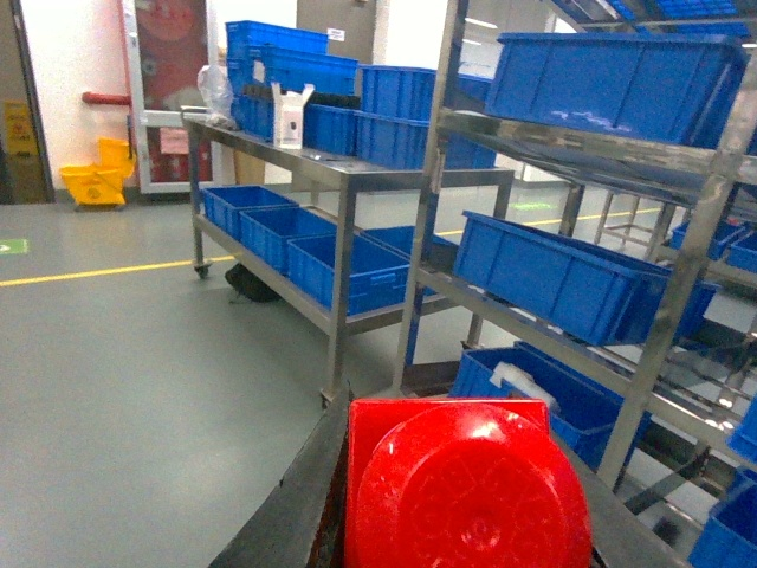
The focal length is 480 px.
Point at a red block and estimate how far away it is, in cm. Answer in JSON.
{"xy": [467, 491], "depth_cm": 6.3}
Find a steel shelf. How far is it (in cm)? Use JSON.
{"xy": [710, 225], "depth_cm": 74.4}
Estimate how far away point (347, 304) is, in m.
1.579
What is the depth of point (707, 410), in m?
0.826
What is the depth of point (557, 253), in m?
1.041
